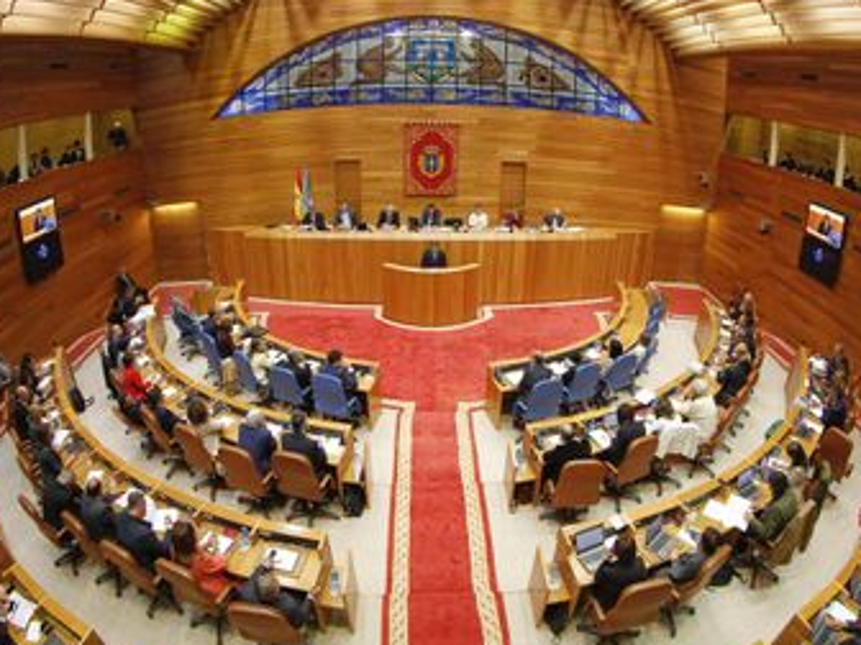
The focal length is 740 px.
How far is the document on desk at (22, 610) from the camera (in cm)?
554.7
